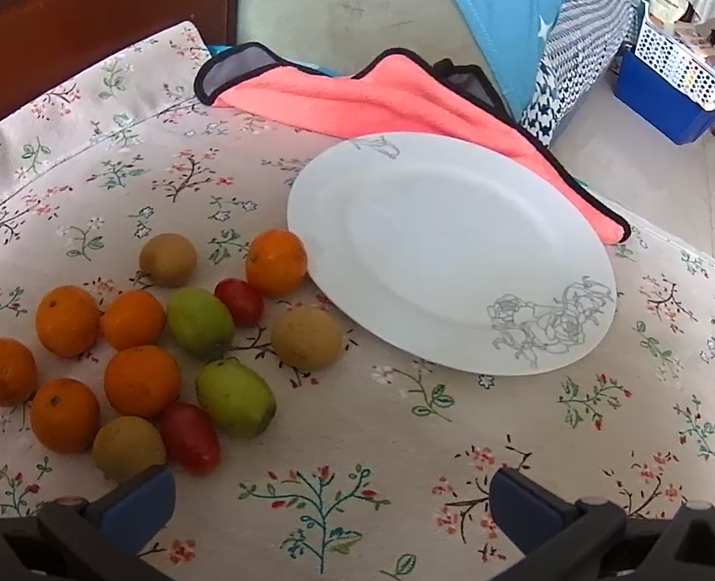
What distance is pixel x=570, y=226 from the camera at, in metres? 0.310
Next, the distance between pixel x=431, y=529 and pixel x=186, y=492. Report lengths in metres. 0.101
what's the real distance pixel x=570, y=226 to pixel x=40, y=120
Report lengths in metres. 0.387
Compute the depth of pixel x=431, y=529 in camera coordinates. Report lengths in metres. 0.178
